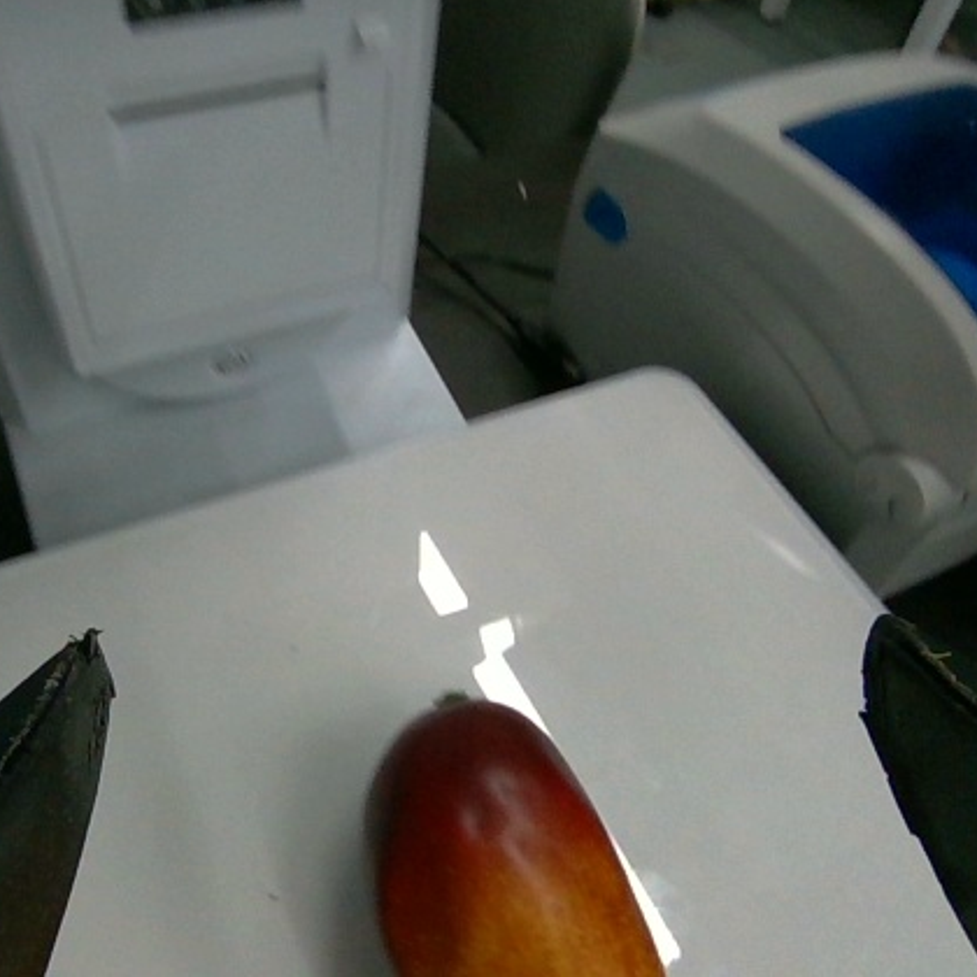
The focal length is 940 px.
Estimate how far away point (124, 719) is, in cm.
30.7
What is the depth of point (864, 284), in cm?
34.4
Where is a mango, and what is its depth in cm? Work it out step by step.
Pixel: (510, 850)
Opposite edges: (371, 838), (610, 838)
Apparent span = 610 - 371 = 239 px
Real span ~ 6.1 cm
Distance from the camera = focal length * real span / apparent span = 940 * 6.1 / 239 = 24.0 cm
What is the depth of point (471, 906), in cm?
21.4
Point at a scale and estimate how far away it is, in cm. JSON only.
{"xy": [212, 652], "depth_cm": 32.6}
